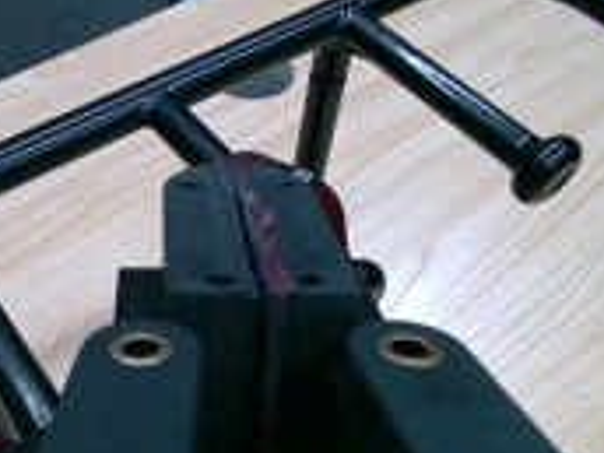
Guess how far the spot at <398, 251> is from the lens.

about 36.1 cm

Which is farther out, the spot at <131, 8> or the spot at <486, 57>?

the spot at <131, 8>

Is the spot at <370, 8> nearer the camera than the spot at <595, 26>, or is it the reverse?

the spot at <370, 8>

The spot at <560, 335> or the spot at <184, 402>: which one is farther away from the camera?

the spot at <560, 335>

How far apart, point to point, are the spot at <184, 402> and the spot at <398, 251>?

about 30.1 cm

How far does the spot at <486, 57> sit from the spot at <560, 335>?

about 18.9 cm

